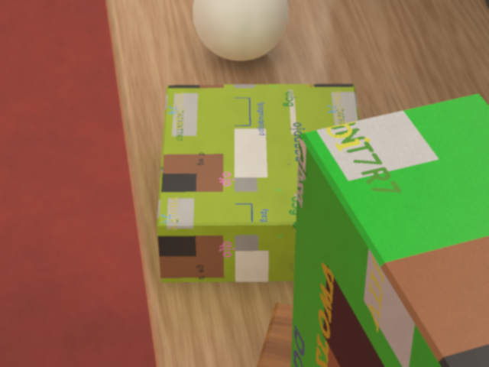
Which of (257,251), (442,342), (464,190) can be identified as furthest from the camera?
(257,251)

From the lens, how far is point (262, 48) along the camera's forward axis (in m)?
0.510

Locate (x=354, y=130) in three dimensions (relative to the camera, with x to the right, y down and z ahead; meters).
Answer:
(0.021, -0.010, 0.217)

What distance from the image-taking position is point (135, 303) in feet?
5.020

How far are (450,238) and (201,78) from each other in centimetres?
33.1

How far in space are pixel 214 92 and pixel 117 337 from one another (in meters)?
1.062

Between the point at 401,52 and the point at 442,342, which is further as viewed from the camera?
the point at 401,52

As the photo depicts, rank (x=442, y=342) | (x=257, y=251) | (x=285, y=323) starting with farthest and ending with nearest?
(x=257, y=251)
(x=285, y=323)
(x=442, y=342)

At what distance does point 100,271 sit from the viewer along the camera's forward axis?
1575mm

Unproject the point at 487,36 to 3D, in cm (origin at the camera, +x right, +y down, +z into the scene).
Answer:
(11.3, -6.9, 54.2)

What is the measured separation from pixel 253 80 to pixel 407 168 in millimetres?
311

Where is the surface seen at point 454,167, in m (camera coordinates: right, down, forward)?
(0.038, -0.003, 0.209)

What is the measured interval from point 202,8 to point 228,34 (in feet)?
0.055

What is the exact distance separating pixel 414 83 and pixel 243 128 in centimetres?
10.7

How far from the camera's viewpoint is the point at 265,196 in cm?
41.4

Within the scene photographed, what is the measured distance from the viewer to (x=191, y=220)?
404 millimetres

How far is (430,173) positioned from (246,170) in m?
0.219

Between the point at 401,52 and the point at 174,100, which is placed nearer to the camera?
the point at 174,100

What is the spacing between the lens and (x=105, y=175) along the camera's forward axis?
1.723 metres

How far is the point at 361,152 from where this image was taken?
213mm

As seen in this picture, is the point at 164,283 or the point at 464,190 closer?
the point at 464,190

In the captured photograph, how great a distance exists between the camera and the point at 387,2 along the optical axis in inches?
22.19

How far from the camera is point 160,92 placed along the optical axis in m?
0.510
